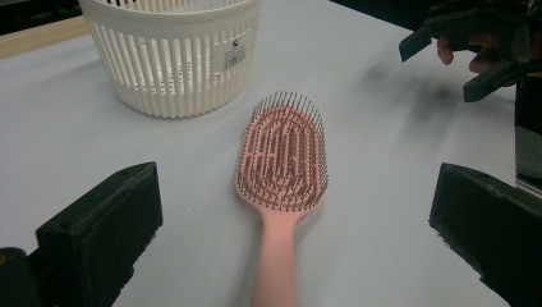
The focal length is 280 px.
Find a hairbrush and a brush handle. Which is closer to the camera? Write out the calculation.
Hairbrush: pixel (281, 184), depth ~ 21.5 cm
Brush handle: pixel (274, 292), depth ~ 15.4 cm
Depths: 15.4 < 21.5
Closer: brush handle
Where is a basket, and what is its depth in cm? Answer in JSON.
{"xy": [175, 44], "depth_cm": 21.3}
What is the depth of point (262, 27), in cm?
44.5
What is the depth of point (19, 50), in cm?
34.3
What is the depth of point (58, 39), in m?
0.373
